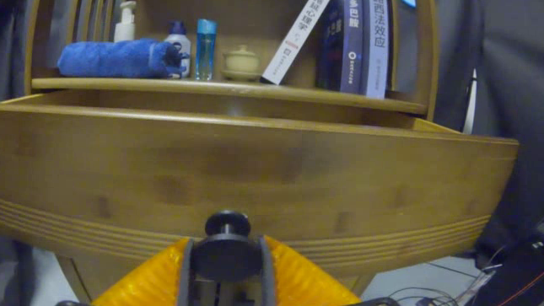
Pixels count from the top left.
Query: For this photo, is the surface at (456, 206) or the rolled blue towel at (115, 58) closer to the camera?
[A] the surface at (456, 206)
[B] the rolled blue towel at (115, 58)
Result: A
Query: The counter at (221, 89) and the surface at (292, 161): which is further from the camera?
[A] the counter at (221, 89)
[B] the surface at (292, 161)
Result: A
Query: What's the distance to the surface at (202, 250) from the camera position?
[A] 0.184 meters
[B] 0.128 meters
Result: B
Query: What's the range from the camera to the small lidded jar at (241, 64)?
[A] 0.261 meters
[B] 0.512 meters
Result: B
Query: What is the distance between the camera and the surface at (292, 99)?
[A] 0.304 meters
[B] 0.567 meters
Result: A
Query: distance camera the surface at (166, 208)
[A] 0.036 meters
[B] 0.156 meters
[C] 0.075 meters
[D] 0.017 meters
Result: B
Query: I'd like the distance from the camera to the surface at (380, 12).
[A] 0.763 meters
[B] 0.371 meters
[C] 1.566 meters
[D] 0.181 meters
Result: B
